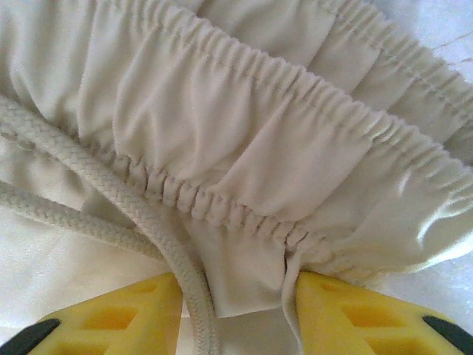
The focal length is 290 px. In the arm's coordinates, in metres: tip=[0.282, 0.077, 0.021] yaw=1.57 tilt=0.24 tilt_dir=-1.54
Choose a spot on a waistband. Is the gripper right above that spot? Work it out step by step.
Waistband: at (259, 148)
Spot straight below the gripper: (237, 288)
Error right in the picture ≈ 0.005 m
Error up in the picture ≈ 0.048 m
Picture right, in the arm's axes = (cos(yaw), sin(yaw)) = (cos(1.57), sin(1.57)) = (0.001, 1.000)
Picture up, in the arm's axes = (-sin(yaw), cos(yaw)) = (-1.000, 0.001)
Move = error right × picture right + error up × picture up = 0.005 × (0.001, 1.000) + 0.048 × (-1.000, 0.001) = (-0.048, 0.005) m
New position = tip + move = (0.282, 0.077) + (-0.048, 0.005) = (0.234, 0.082) m
Distance to move = √((-0.048)² + 0.005²) = 0.048 m
Lined up (within 0.02 m)? 0.048 ≥ 0.02, so no
